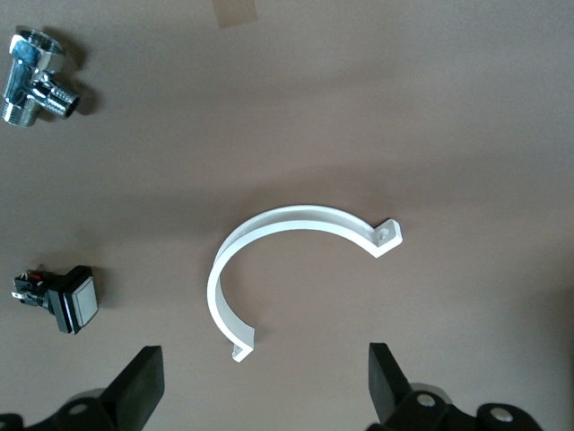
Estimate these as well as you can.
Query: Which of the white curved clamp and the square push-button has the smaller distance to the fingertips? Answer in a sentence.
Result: Of the white curved clamp and the square push-button, the one with less distance to the fingertips is the white curved clamp.
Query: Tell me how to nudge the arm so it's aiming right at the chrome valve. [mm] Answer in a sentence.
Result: In its own frame, the gripper should go toward the chrome valve by 141 mm left and 143 mm up.
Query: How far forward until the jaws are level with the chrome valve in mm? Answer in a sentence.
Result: The along-axis distance from the fingertips to the chrome valve works out to 53 mm.
